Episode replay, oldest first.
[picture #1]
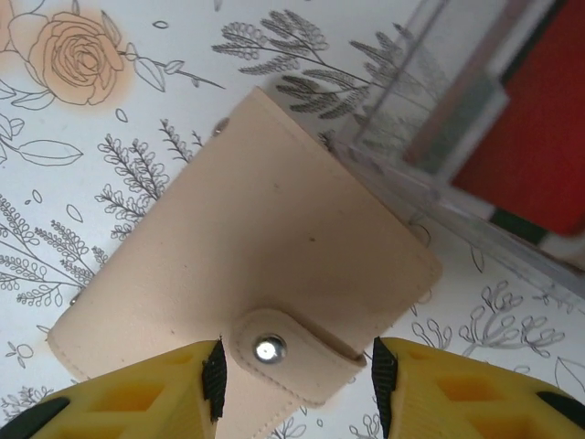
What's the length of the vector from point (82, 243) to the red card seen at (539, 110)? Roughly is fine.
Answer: About 0.14 m.
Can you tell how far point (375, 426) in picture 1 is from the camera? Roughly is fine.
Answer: About 0.13 m.
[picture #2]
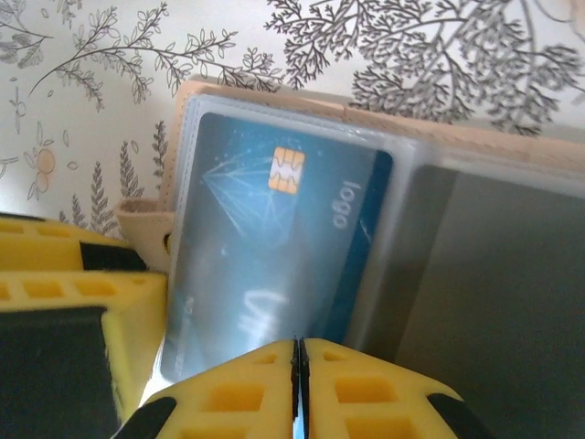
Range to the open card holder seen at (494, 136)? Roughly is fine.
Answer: About 0.08 m.
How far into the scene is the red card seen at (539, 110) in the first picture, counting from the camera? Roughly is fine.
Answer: About 0.07 m.
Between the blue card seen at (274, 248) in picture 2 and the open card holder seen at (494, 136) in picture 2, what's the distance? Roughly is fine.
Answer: About 0.06 m.
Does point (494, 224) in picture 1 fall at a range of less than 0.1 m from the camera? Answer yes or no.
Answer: Yes.
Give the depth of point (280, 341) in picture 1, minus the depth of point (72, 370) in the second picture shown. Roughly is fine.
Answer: 0.03 m.
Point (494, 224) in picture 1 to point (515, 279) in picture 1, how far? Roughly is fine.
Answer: About 0.06 m.
